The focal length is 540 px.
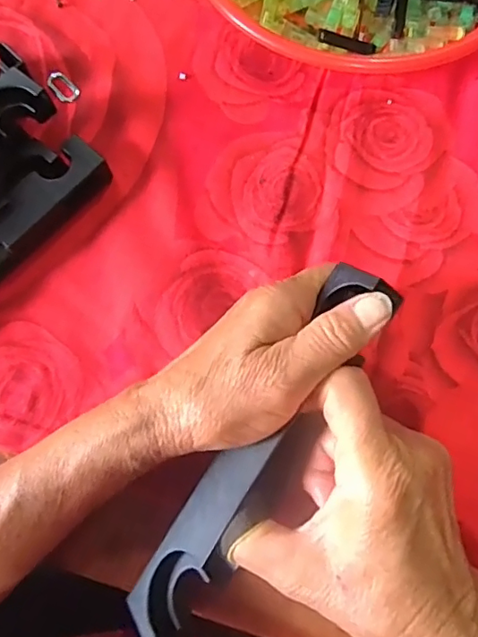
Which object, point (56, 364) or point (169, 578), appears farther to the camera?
point (56, 364)

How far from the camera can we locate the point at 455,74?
36.2cm

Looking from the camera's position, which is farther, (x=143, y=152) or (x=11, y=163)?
(x=143, y=152)

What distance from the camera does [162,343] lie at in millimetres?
324

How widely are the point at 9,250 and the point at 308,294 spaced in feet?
0.600

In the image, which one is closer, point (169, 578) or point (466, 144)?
point (169, 578)

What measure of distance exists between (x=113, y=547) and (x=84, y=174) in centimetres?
22.0

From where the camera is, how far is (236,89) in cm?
36.6

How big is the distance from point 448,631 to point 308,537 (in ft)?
0.213

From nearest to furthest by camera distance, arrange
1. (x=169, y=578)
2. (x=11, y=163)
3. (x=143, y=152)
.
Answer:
(x=169, y=578), (x=11, y=163), (x=143, y=152)

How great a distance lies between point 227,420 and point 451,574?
11.5 cm

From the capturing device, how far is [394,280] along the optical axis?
1.093ft

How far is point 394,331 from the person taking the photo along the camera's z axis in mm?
329

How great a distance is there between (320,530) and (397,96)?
282 millimetres

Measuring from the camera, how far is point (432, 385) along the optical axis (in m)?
0.320

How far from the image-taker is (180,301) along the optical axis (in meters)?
0.328

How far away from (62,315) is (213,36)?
0.229 metres

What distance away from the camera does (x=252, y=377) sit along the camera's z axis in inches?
9.64

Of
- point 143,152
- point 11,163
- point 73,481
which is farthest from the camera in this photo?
point 143,152

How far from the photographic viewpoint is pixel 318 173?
1.146ft

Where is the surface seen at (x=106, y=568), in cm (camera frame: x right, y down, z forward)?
(-7.2, 13.2, 31.5)

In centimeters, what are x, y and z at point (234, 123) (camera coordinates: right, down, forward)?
(-0.3, -13.7, 36.0)

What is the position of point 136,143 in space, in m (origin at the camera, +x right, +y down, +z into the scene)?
(-0.070, -0.121, 0.357)
